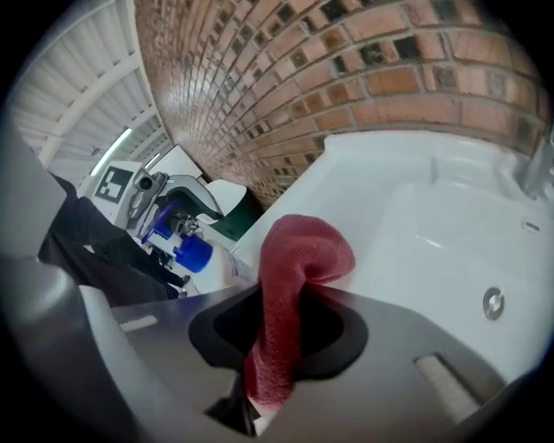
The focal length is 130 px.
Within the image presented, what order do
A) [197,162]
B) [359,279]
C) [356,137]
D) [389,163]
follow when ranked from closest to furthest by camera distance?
1. [359,279]
2. [389,163]
3. [356,137]
4. [197,162]

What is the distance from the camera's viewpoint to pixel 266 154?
26.14 inches

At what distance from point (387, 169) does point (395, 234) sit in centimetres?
15.0

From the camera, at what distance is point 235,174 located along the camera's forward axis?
1285mm

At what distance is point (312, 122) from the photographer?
0.346 meters

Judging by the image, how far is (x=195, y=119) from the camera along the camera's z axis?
876 mm

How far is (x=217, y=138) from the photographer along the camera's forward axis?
899 millimetres

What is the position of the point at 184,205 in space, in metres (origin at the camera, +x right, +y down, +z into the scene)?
(-0.140, -0.018, 0.170)

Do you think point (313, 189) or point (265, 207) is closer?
point (313, 189)

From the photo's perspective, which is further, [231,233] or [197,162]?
[197,162]

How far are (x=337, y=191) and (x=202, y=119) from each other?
1.133m

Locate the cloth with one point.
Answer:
(290, 278)

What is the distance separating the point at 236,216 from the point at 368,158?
1164 mm

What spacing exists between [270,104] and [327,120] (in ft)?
0.732

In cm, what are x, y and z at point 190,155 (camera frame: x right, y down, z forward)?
(-201.8, -141.3, 246.9)

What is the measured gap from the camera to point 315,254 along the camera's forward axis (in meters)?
0.087

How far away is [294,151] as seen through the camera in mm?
510

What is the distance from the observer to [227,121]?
2.060 feet
